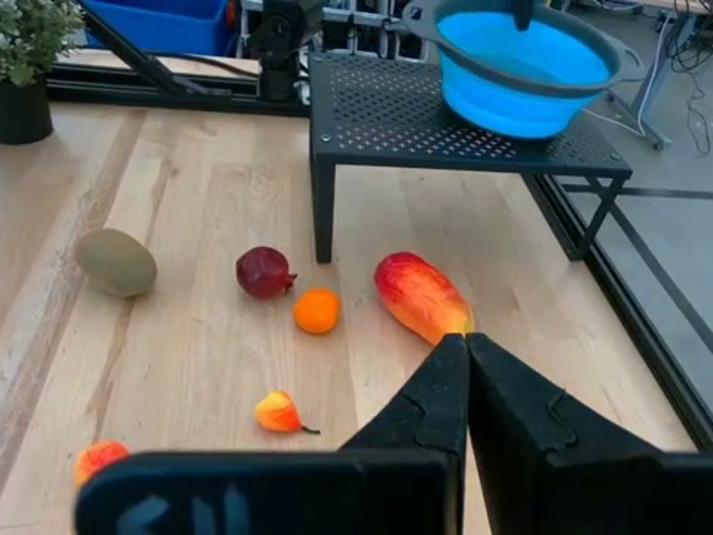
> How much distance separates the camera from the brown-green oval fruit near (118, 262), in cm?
~41 centimeters
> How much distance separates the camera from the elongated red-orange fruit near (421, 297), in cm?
~44 centimeters
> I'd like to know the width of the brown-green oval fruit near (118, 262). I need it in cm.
~7 centimeters
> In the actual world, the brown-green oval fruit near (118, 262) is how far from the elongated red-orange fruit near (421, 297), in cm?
~26 centimeters
